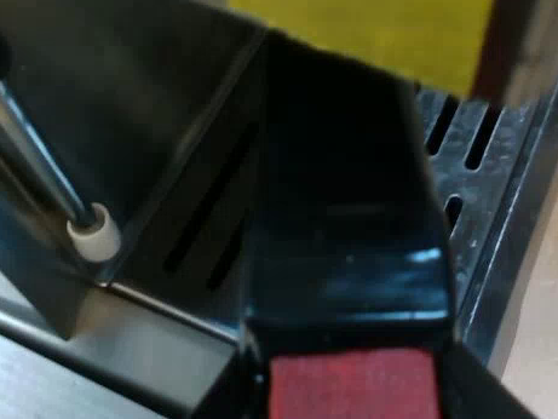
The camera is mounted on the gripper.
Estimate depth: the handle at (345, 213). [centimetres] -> 8.8 centimetres
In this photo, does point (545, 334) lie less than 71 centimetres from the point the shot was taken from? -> yes
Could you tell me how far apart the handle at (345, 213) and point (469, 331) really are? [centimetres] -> 15.6 centimetres
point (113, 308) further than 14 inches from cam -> no
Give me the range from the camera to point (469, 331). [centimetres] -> 23.0 centimetres
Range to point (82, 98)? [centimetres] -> 20.0 centimetres
